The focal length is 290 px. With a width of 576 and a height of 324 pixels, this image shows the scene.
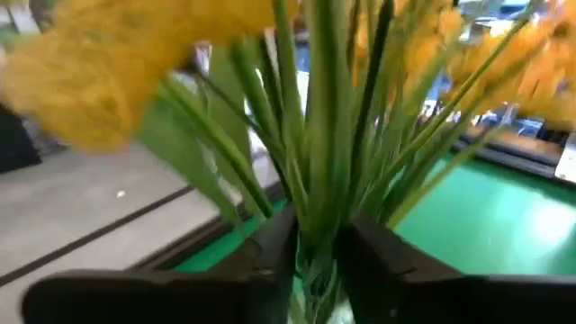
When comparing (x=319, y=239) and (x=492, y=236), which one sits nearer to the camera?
(x=319, y=239)

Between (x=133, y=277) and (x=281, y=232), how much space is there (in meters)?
0.046

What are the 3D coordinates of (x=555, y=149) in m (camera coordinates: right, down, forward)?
(0.478, -0.027, 0.519)

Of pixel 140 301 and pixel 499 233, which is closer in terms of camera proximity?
pixel 140 301

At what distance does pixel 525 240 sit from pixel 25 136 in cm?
235.8

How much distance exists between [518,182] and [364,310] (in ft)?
1.694

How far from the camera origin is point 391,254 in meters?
0.065

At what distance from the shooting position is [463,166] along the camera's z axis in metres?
0.502

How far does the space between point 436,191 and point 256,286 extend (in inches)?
18.18

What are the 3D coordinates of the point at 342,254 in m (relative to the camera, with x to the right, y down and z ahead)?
(0.016, 0.027, 0.089)

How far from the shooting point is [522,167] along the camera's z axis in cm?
46.9

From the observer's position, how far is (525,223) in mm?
377

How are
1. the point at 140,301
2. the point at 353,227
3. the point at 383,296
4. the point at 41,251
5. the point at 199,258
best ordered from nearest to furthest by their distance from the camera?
the point at 140,301 < the point at 383,296 < the point at 353,227 < the point at 199,258 < the point at 41,251

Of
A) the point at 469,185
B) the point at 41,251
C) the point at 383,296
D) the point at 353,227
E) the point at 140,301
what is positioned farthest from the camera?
the point at 41,251

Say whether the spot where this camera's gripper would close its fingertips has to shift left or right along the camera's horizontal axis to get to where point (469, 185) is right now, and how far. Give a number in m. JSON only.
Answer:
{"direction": "right", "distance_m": 0.268}

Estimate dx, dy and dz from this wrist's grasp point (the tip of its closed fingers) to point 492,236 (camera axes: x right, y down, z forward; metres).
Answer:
(0.241, 0.070, 0.249)

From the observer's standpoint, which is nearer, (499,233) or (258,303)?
(258,303)

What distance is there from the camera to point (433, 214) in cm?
39.6

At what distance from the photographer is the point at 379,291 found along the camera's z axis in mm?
62

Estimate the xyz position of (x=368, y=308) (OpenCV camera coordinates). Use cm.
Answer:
(1.9, 3.4, 6.9)

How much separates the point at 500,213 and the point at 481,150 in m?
0.167

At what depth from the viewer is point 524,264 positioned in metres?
0.320

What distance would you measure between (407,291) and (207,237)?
1.083 feet

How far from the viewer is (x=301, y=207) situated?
0.094 meters

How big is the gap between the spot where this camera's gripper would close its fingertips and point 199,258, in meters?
0.263

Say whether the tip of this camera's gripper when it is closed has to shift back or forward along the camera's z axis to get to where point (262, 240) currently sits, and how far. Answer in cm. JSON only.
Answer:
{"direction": "back", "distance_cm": 3.7}

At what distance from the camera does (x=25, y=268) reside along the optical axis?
3.545 ft
